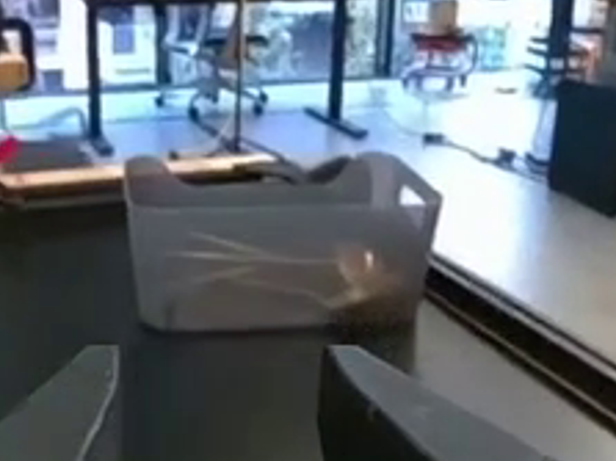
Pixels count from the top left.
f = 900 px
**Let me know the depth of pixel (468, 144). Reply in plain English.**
About 4.46m.

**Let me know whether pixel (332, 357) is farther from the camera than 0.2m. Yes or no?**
no

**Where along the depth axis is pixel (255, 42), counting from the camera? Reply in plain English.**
It's roughly 4.90m from the lens.

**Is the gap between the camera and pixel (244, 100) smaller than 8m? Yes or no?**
yes

